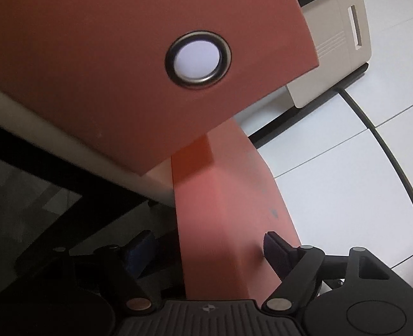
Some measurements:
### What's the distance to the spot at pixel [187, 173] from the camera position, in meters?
~0.154m

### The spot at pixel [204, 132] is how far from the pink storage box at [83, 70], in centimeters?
~6.4cm

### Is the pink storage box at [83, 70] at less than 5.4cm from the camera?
No

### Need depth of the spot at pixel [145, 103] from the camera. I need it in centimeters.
~9.3cm

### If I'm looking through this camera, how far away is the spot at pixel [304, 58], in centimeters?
~9.6cm

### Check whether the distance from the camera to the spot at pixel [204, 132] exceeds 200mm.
No

